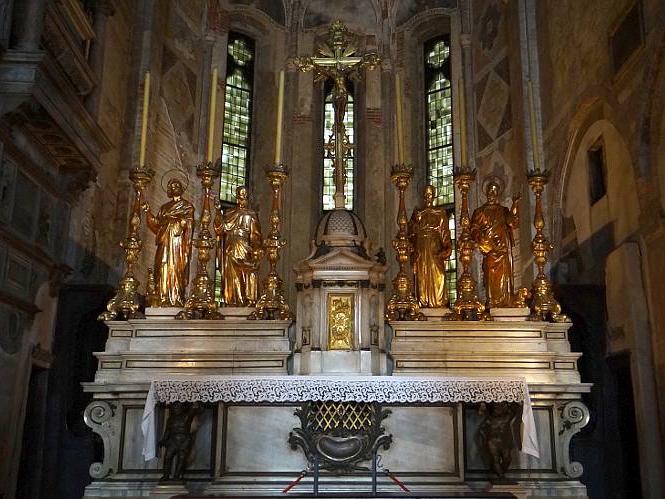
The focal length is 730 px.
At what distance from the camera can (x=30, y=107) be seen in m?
7.88

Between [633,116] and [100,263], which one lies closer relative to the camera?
[633,116]

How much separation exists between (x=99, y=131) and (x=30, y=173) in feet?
4.23

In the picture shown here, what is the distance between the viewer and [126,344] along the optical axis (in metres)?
6.41

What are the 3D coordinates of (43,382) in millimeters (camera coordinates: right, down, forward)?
(-3777, 1739, 9553)

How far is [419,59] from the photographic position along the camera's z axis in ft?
54.9

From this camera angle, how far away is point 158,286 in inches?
271

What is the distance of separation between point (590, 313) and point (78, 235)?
7.24m

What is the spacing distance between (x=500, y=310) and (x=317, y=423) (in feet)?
6.52

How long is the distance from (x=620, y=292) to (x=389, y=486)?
186 inches

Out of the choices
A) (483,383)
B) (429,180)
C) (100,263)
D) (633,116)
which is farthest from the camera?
(429,180)

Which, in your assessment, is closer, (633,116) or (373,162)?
(633,116)

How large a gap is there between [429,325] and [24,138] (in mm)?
5422

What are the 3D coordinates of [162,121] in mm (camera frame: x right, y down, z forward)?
(-3138, -2364, 13468)

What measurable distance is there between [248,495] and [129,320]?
196 cm

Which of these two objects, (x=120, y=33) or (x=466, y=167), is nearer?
(x=466, y=167)

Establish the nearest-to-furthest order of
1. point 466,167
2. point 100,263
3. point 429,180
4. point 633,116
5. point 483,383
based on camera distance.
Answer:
point 483,383 → point 466,167 → point 633,116 → point 100,263 → point 429,180

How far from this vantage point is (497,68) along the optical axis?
46.1 ft

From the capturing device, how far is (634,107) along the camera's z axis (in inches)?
349

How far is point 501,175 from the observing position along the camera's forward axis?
13.4m

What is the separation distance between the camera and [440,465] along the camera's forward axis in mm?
6165

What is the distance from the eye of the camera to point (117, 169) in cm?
1199

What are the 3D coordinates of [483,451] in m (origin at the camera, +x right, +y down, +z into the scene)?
(1.31, 1.75, 6.28)
